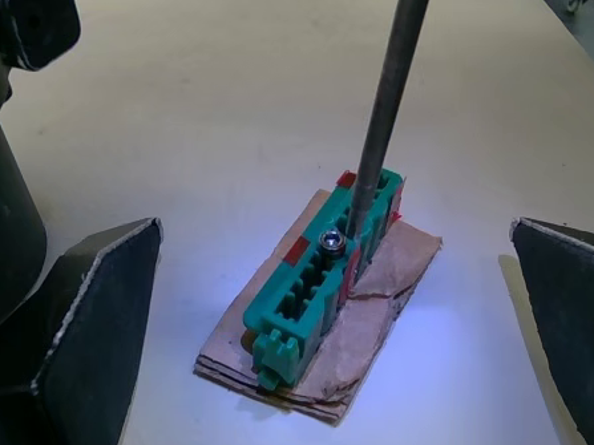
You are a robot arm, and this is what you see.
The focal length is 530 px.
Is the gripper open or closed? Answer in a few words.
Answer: It is open.
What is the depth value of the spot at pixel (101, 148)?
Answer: 0.129m
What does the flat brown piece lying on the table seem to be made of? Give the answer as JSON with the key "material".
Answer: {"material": "cardboard"}
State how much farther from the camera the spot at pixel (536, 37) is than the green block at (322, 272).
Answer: 0.081m
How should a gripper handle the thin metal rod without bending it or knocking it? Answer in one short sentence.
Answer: Grip it firmly but gently and move it slowly along its own length.
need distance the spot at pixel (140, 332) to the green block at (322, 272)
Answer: 0.034m
